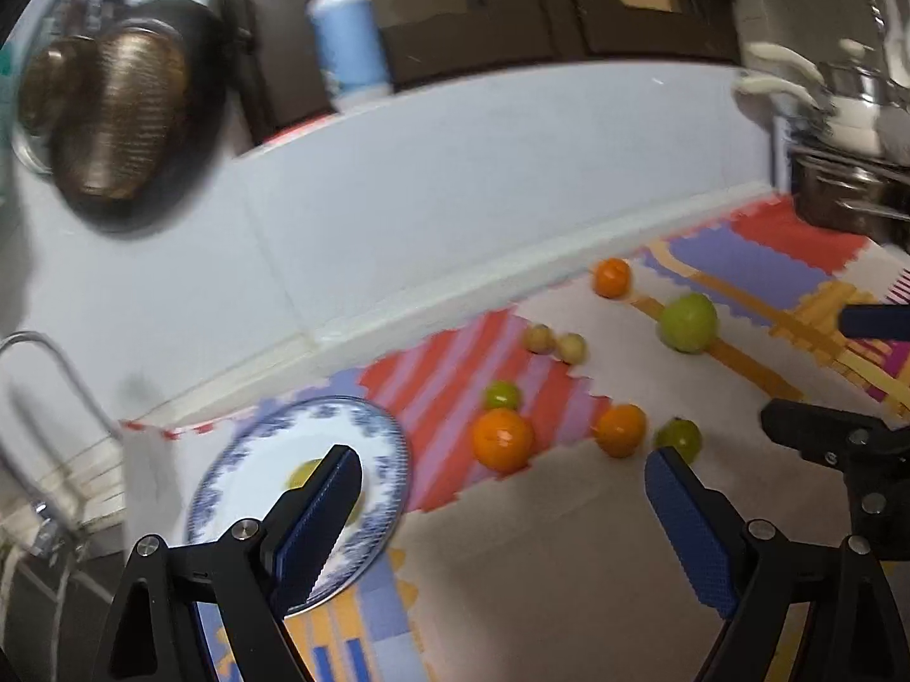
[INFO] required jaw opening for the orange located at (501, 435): 1.6 in
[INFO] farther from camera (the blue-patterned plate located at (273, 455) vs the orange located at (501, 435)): the blue-patterned plate
